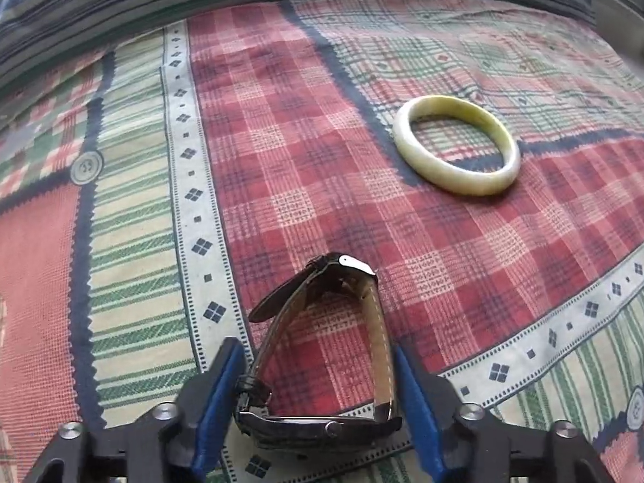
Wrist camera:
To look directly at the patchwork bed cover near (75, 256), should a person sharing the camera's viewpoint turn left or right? Left.
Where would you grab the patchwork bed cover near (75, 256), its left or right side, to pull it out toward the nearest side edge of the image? Left.
